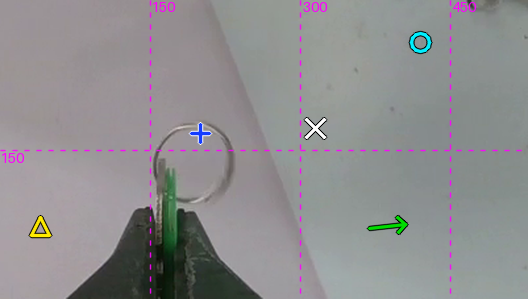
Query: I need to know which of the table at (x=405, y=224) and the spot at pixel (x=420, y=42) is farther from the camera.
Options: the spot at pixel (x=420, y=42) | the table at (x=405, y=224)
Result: the table at (x=405, y=224)
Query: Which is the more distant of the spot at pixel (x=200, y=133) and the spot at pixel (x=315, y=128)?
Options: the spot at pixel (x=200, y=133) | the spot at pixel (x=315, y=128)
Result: the spot at pixel (x=200, y=133)
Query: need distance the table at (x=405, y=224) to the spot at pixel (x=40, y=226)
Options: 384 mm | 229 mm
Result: 384 mm
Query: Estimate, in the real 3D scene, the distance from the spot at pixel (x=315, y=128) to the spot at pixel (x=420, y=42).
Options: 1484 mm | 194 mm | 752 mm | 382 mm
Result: 194 mm
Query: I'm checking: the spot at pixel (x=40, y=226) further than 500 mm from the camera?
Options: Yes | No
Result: Yes
